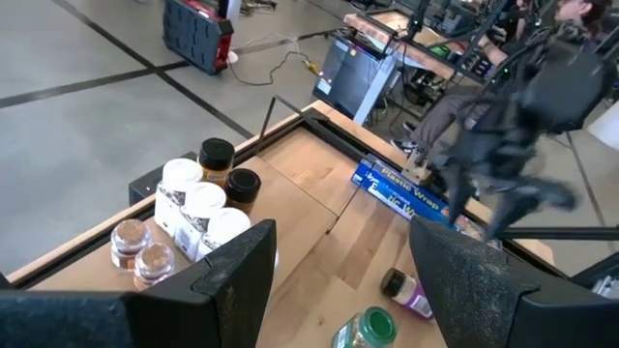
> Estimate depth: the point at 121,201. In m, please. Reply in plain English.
1.44 m, roughly.
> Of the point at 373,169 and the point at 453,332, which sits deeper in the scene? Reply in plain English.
The point at 373,169 is further away.
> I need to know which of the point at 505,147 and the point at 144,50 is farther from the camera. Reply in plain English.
The point at 144,50 is further away.
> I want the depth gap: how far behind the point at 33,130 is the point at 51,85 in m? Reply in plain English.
Roughly 0.26 m.
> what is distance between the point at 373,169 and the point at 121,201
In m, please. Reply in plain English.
About 1.26 m.
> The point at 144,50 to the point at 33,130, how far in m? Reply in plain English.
Approximately 1.17 m.
